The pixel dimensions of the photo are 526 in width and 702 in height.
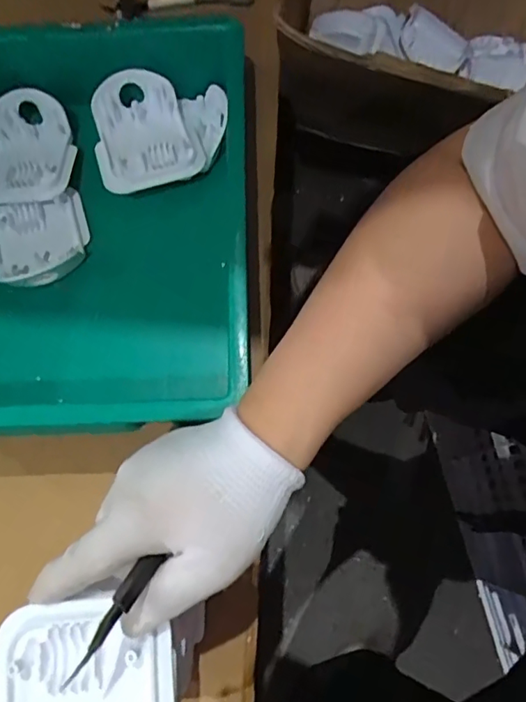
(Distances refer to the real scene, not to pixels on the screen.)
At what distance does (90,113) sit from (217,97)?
0.112m

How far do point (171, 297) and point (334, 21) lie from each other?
0.328 meters

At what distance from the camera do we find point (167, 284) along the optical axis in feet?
1.407

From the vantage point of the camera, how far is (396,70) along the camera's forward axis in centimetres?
42.4

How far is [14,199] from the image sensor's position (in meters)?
0.442

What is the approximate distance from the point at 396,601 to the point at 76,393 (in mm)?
550

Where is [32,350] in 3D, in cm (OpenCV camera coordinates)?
(-19.0, -0.1, 42.9)

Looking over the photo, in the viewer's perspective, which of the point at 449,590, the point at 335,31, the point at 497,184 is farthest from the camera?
the point at 449,590

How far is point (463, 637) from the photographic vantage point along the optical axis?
0.723m

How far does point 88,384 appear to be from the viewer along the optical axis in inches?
16.56

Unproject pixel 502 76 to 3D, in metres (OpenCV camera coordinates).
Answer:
(0.288, -0.331, 0.642)

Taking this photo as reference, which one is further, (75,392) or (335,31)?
(335,31)

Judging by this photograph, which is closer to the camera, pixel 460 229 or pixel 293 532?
pixel 460 229

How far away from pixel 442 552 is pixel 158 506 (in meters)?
0.624

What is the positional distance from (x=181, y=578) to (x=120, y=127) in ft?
1.221

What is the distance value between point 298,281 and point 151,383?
448mm

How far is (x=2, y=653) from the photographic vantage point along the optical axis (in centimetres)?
26.6

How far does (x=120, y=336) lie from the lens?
42.7cm

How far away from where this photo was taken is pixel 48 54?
1.435ft

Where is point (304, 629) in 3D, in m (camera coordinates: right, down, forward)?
(0.055, 0.377, 0.719)

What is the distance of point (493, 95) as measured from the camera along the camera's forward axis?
17.14 inches

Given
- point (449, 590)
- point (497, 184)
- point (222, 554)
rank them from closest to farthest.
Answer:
point (222, 554)
point (497, 184)
point (449, 590)
